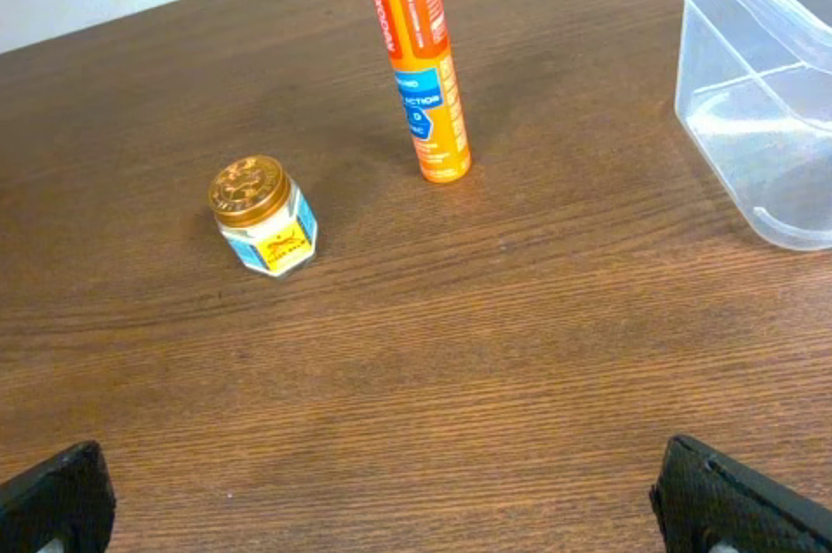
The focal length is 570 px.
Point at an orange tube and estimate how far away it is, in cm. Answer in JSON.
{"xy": [441, 115], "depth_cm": 27.3}
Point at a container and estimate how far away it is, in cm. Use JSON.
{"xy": [811, 98], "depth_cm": 17.3}
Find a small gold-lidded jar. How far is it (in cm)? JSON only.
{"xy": [258, 202], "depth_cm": 26.1}
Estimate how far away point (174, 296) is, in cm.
30.6
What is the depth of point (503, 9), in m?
0.40
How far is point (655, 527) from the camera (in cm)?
18.2
